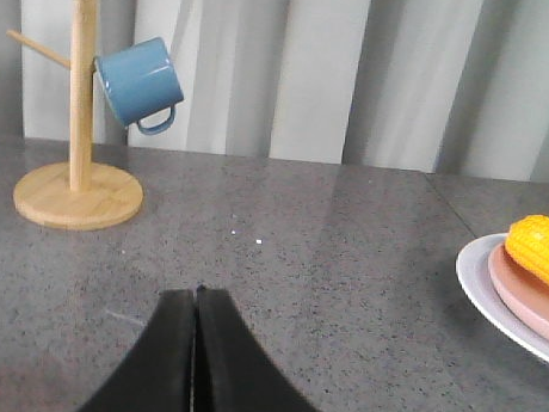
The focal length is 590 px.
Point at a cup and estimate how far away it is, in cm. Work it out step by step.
Position in the image: (140, 81)
Opposite edges: (107, 102), (177, 77)
Apparent size = sqrt((177 - 107)^2 + (102 - 77)^2) = 74 px
Actual size: about 7.0 cm
Depth = focal length * actual size / apparent size = 590 * 7.0 / 74 = 55.8 cm
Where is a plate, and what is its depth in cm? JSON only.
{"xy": [474, 276], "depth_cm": 49.3}
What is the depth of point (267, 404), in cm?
7.4
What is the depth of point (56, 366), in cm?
40.4
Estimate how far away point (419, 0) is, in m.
0.681
